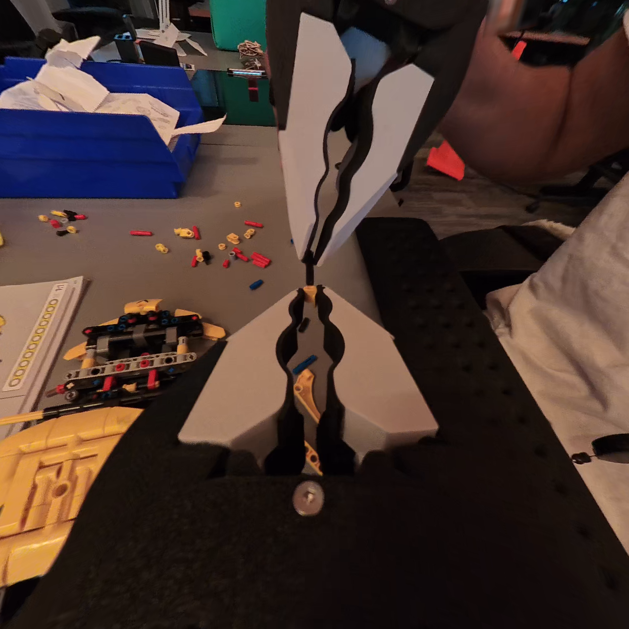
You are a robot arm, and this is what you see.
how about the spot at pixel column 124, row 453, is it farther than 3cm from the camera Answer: yes
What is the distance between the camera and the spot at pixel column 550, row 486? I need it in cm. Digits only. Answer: 16.9
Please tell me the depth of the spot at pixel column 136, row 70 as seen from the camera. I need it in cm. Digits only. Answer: 40.2
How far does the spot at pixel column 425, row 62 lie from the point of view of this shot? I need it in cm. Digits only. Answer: 11.8
